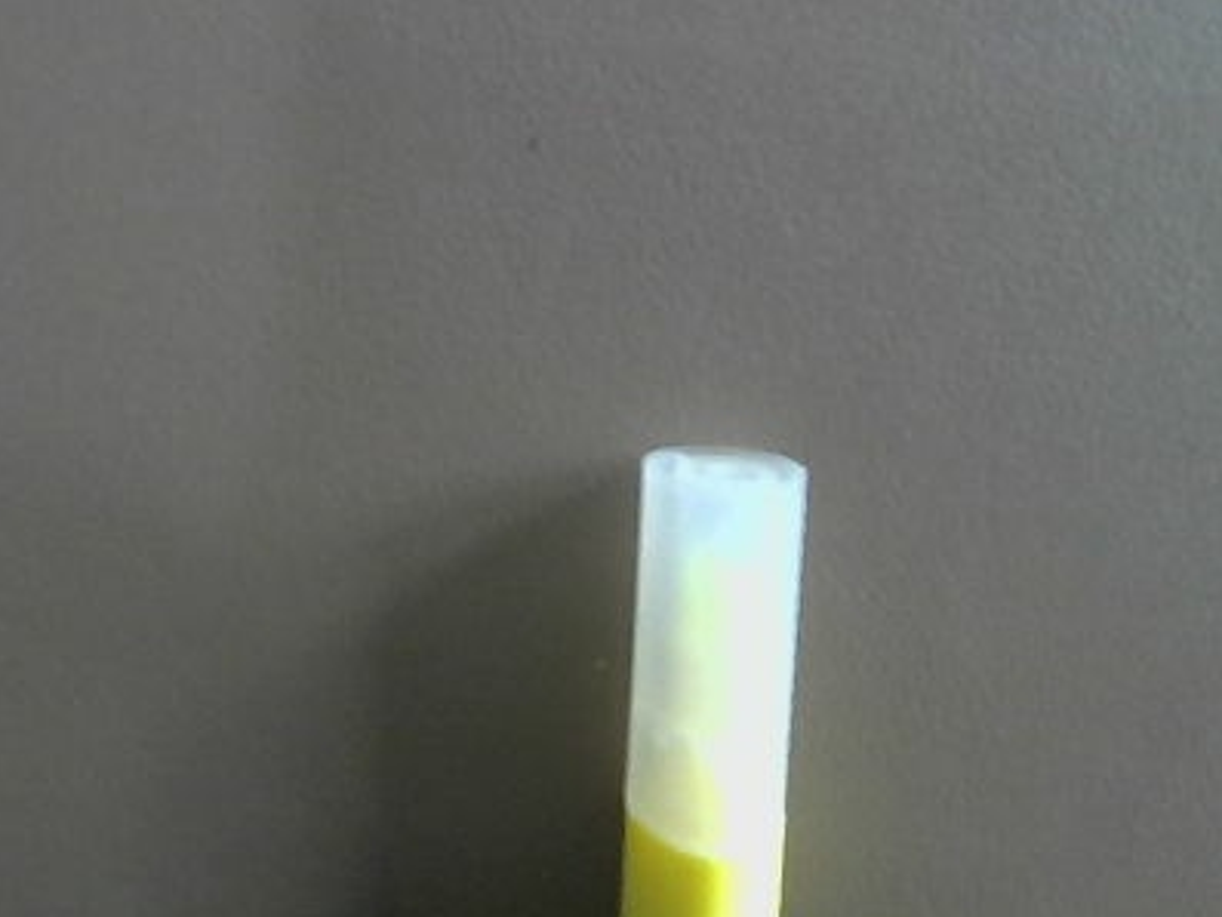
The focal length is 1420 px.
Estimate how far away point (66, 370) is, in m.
0.141
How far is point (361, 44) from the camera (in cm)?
13.8
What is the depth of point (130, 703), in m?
0.144
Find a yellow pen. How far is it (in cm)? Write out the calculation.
Position in the image: (715, 755)
Endpoints: (630, 723), (790, 731)
Span in pixels = √((790 − 630)² + (731 − 723)²) = 160 px
True span ≈ 1.5 cm
Depth = focal length × true span ÷ span in pixels = 1420 × 1.5 ÷ 160 = 13.3 cm
